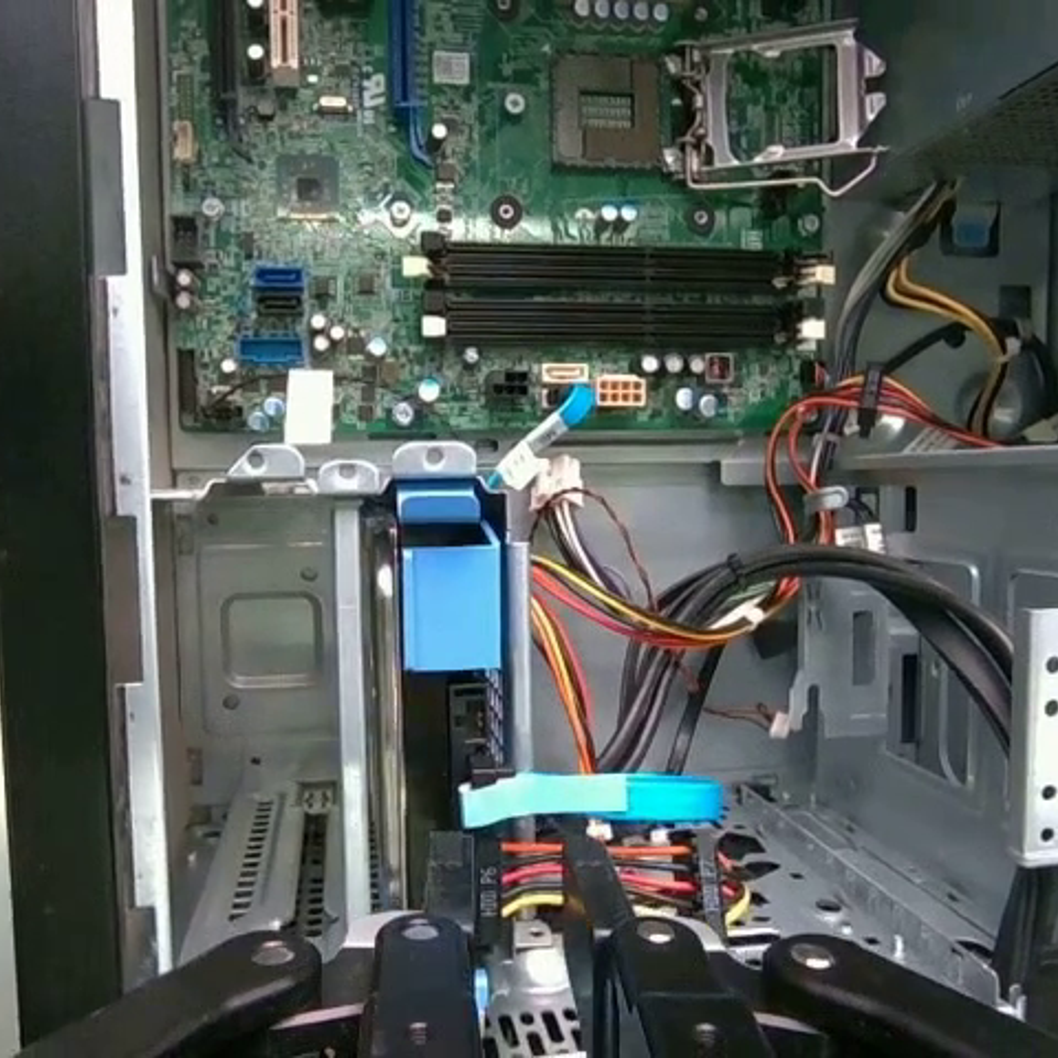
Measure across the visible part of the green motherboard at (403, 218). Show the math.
Real size ≈ 24.5 cm
Edges: (170, 218), (821, 218)
Size in the image = 821 − 170 = 651 px
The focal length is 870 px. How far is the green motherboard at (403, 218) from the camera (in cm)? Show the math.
Distance from the camera = focal length × real size ÷ size in the image = 870 × 24.5 ÷ 651 = 32.7 cm
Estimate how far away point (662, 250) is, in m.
0.33
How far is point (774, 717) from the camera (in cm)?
36.2
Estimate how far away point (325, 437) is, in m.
0.26
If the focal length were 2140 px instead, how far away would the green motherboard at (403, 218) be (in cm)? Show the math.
Distance from the camera = focal length × real size ÷ size in the image = 2140 × 24.5 ÷ 651 = 80.5 cm
